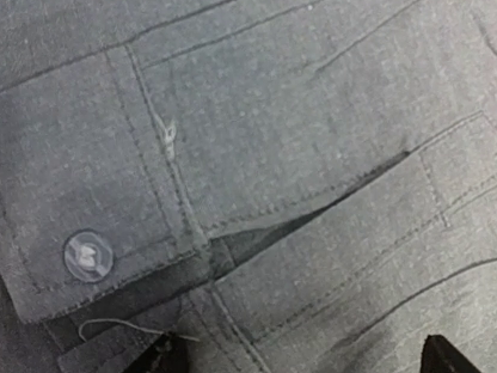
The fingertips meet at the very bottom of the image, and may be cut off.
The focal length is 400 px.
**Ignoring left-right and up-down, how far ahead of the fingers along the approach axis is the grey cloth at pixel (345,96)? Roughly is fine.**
5 cm

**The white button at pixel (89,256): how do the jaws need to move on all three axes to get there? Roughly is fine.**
6 cm left; 2 cm up; 1 cm forward

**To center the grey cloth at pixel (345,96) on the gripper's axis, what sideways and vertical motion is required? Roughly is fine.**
1 cm right; 5 cm up

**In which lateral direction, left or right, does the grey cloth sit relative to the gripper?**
Right

